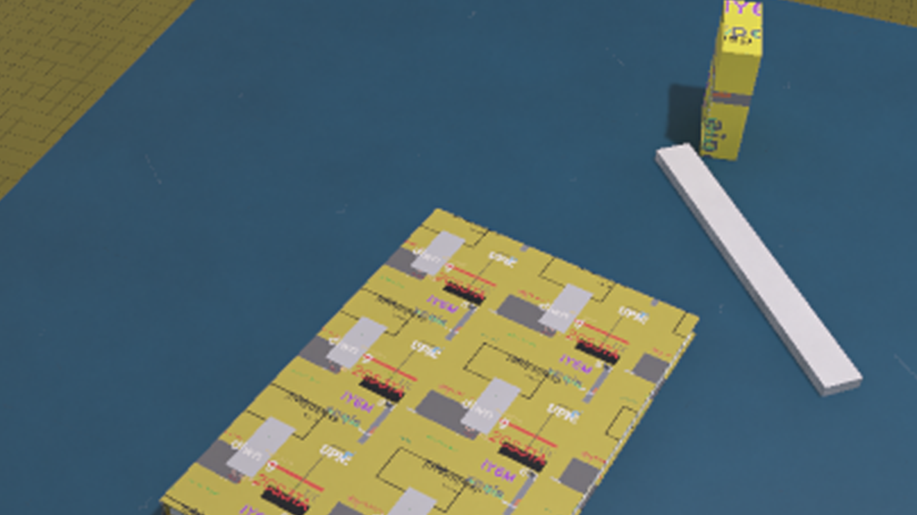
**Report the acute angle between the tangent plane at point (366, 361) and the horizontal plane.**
0°

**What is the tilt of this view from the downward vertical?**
47°

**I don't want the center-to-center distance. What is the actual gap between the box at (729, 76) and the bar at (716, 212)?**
0.5cm

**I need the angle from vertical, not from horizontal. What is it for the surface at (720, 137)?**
0°

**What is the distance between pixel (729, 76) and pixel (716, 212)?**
7.2cm

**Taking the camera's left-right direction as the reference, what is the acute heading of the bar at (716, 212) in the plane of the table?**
71°

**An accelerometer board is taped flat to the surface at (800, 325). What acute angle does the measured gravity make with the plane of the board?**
89°

